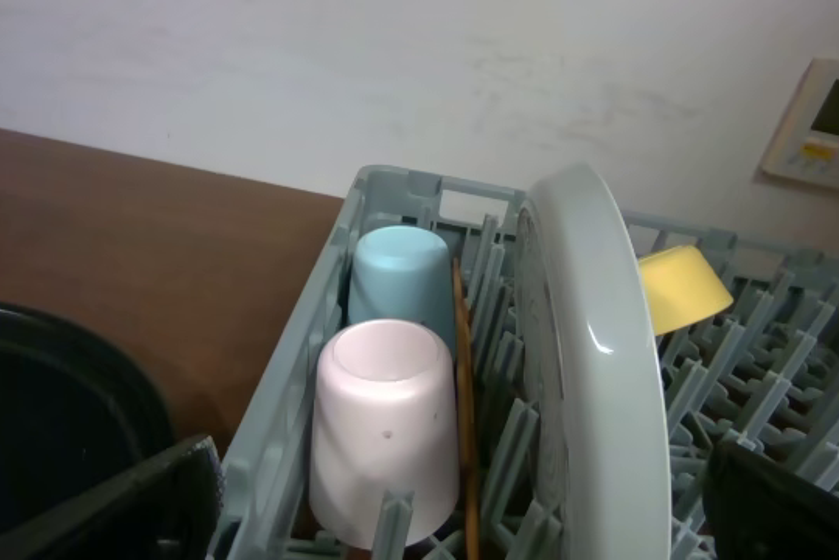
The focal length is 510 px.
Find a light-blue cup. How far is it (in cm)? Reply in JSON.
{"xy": [400, 269], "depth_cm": 28.9}
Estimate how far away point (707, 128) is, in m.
0.56
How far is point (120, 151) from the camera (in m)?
0.60
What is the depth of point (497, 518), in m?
0.24
